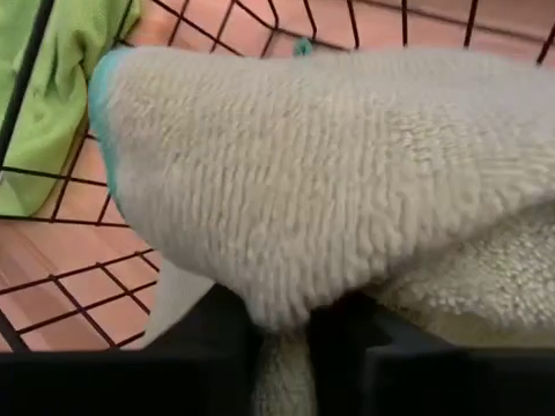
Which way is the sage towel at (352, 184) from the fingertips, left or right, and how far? Approximately 1.1 cm right.
